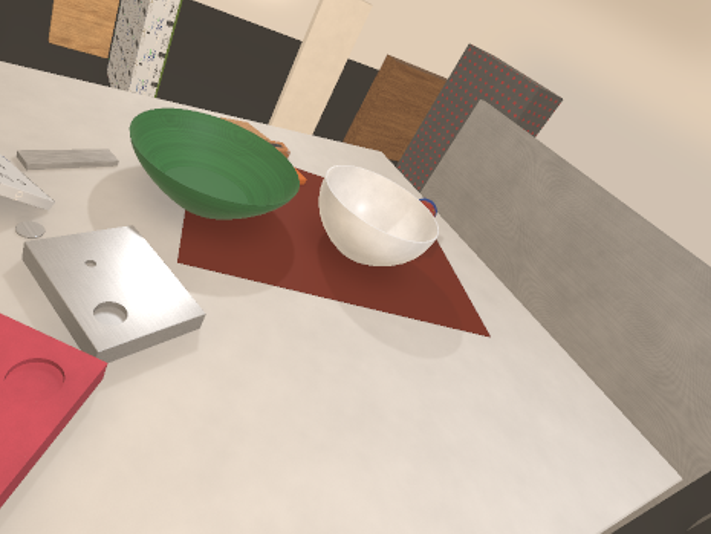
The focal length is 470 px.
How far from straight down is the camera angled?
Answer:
59°.
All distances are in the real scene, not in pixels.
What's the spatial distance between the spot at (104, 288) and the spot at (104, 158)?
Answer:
240 mm.
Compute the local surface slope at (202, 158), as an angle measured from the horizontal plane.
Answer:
41°.
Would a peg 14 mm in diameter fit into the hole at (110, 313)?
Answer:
Yes.
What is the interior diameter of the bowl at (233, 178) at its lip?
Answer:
215 mm.
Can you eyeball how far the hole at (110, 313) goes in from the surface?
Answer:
6 mm.
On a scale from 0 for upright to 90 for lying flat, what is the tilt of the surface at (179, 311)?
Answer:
90°.
